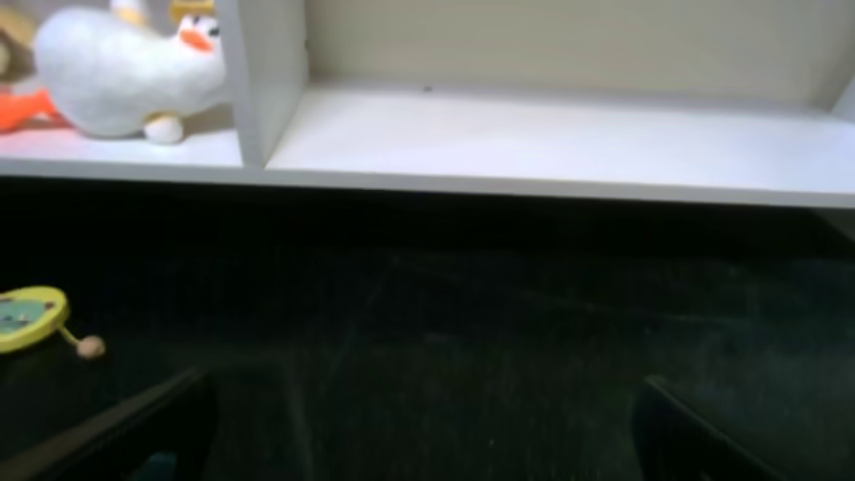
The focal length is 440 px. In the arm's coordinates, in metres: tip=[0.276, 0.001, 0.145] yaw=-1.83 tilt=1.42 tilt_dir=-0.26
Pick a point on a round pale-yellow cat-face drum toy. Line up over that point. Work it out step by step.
Round pale-yellow cat-face drum toy: at (34, 306)
Where the gripper would land: below the image
Error right in the image ~ -0.242 m
Error up in the image ~ 0.125 m
Image right, in the arm's axes = (cos(yaw), sin(yaw)) = (cos(-1.83), sin(-1.83)) = (-0.256, -0.967)
Image up, in the arm's axes = (-sin(yaw), cos(yaw)) = (0.967, -0.256)
Move = error right * image right + error up * image up = -0.242 * (-0.256, -0.967) + 0.125 * (0.967, -0.256) = (0.183, 0.202) m
New position = tip + move = (0.276, 0.001) + (0.183, 0.202) = (0.459, 0.203) m
Length of the move = sqrt(0.183**2 + 0.202**2) = 0.273 m
Lined up already (within 0.02 m)? 0.273 >= 0.02, so no
